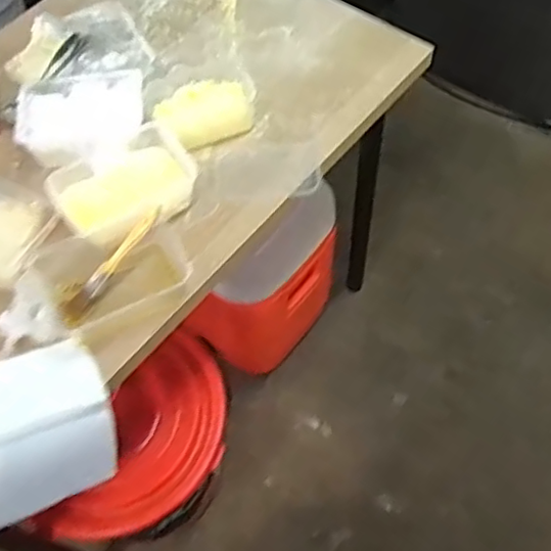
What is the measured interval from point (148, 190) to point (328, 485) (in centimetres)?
92.9

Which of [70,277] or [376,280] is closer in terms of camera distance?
[70,277]

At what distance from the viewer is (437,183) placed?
1.937 m

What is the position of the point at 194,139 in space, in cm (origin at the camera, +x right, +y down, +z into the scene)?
(-11.5, -19.4, 93.4)

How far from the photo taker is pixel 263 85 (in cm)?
100.4

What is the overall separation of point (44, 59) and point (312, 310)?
0.758 metres

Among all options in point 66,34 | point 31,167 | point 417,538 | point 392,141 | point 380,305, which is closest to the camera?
point 31,167

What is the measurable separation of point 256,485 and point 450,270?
0.775 meters

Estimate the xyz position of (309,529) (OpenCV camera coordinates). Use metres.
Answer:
(0.076, 0.569, 1.442)

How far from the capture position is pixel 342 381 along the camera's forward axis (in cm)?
156.7

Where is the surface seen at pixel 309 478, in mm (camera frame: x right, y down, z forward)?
(78, 467, 1478)

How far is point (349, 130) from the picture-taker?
963mm

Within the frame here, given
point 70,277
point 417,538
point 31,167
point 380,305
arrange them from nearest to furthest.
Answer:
point 70,277 < point 31,167 < point 417,538 < point 380,305

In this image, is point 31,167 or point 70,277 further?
point 31,167

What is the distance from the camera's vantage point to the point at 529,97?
2029 millimetres

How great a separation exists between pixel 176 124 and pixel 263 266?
14.23 inches

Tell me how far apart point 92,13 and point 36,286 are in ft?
1.867

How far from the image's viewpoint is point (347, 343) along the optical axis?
5.257 feet

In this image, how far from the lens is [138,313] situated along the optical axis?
2.617ft

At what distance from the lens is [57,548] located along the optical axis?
127.8 centimetres

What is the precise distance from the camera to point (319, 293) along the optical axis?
1457mm

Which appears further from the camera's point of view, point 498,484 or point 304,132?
point 498,484

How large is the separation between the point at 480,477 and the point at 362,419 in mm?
300
